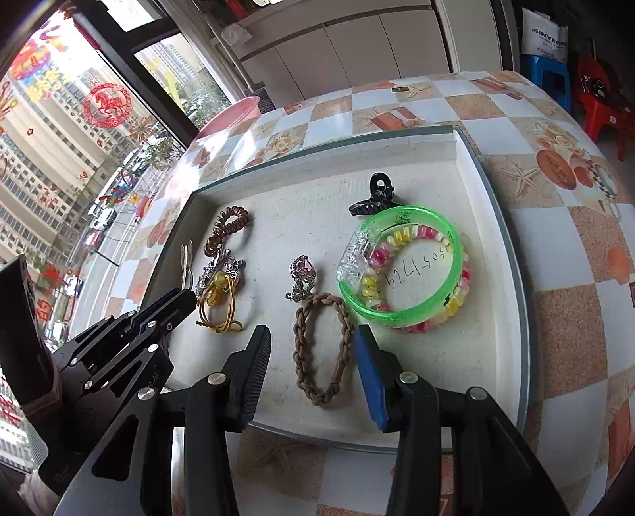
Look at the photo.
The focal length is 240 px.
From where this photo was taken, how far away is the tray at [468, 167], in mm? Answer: 139 millimeters, roughly.
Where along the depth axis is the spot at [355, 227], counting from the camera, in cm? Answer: Looks like 17.6 centimeters.
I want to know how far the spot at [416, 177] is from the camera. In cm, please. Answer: The camera is 17.5 centimeters from the spot at [416, 177].
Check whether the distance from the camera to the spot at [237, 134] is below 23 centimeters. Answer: no
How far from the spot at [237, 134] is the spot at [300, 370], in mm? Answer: It's about 432 millimeters.
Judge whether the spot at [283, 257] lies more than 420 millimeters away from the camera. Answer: no
